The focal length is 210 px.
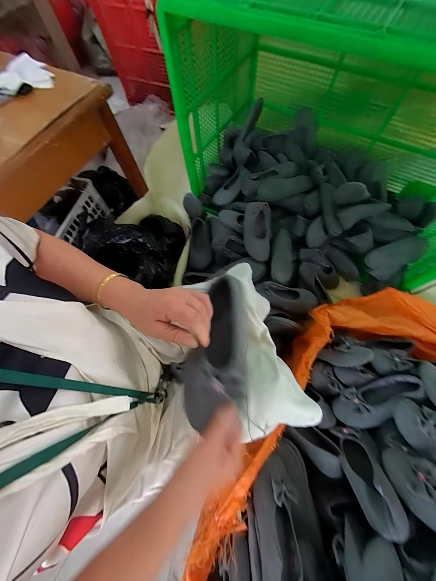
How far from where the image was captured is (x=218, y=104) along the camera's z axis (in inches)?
35.37

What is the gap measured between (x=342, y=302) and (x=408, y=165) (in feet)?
2.748

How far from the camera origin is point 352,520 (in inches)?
17.95

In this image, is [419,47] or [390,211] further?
[390,211]

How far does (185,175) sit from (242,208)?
40.6cm

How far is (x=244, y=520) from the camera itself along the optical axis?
426 mm

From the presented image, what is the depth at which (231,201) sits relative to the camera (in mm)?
943

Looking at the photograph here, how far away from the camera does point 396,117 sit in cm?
92.2

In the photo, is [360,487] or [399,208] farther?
[399,208]

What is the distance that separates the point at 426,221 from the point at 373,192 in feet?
0.784

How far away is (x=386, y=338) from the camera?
704 mm

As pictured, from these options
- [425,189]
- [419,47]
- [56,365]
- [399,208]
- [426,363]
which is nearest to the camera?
[56,365]

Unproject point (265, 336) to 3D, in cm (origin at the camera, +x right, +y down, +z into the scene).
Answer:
(10.8, 10.5, 47.2)

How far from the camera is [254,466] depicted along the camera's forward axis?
45.0 centimetres

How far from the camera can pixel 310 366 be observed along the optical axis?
0.573 meters

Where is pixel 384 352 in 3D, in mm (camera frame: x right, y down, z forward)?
(515, 193, 642)

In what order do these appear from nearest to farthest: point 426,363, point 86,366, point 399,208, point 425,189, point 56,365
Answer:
point 56,365, point 86,366, point 426,363, point 399,208, point 425,189

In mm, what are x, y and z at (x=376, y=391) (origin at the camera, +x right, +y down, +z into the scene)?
(456, 291, 598)

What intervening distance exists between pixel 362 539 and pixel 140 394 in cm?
55.6

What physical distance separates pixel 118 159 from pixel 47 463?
2.739ft

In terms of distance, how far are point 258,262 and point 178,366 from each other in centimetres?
49.6

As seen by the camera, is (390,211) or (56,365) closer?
(56,365)

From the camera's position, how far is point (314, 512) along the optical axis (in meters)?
0.509
